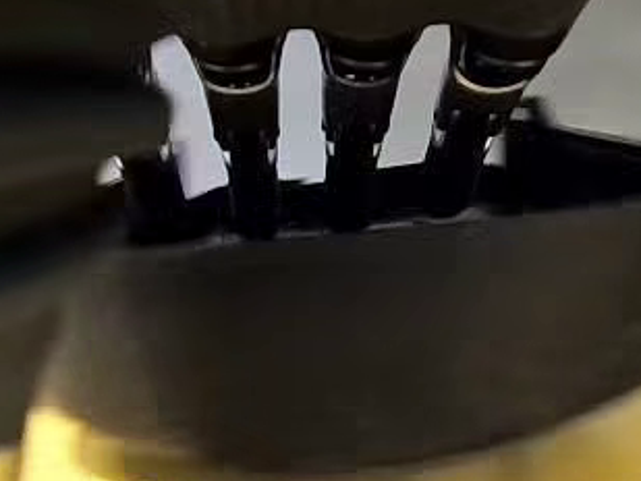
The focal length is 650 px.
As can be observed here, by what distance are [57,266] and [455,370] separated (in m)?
0.080

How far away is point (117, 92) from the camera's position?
67mm

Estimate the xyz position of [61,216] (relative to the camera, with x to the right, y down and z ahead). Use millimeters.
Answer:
(-28, -2, 71)

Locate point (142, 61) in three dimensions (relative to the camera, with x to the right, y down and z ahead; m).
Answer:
(-0.018, -0.018, 0.070)

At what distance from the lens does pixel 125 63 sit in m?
0.067

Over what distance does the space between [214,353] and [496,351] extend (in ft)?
0.182

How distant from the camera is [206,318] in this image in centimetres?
12.5

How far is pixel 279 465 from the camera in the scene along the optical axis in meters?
0.129

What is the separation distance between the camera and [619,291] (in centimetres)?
14.2

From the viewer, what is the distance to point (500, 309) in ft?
0.407

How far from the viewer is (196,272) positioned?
122 mm

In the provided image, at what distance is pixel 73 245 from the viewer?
0.074 m

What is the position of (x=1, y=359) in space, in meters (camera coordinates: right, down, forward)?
(-0.037, 0.014, 0.075)

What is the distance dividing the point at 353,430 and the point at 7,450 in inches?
2.56

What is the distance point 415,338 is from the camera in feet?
0.404

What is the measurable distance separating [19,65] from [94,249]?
0.92 inches

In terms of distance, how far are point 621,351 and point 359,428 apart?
65 mm
